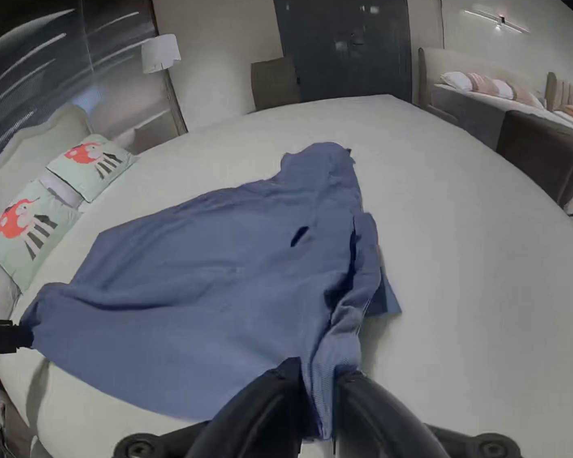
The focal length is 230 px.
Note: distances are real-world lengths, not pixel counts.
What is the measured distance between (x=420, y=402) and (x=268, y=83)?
2056 mm

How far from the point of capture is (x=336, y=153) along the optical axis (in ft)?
1.376

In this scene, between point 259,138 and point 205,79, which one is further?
point 205,79

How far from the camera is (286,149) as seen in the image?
0.539 m

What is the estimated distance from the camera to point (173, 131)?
7.922 ft

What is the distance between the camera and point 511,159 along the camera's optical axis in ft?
3.203

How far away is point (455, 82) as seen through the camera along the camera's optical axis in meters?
1.648

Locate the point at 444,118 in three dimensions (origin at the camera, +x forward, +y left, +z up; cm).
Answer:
(182.3, -154.0, 120.7)

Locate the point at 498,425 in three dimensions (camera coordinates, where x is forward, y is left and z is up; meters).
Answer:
(0.068, -0.141, -0.132)

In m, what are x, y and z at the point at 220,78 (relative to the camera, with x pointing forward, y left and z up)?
(2.302, 0.812, 1.761)

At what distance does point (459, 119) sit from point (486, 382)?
2.329 m

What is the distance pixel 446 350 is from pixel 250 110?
288.0 cm

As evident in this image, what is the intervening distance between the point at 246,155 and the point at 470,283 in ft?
1.802

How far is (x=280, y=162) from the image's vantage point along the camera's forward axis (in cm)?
47.9

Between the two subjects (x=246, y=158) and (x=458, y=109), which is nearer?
(x=246, y=158)

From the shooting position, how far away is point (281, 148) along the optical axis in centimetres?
55.7

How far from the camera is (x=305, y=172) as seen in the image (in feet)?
1.232

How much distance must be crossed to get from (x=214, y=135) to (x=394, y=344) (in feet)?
3.318

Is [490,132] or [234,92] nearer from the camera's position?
[490,132]

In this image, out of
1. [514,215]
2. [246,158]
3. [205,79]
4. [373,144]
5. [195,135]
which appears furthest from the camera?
[205,79]

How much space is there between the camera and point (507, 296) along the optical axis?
0.144m

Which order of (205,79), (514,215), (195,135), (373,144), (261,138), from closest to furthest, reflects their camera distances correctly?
(514,215)
(373,144)
(261,138)
(195,135)
(205,79)

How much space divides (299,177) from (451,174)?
26.3cm
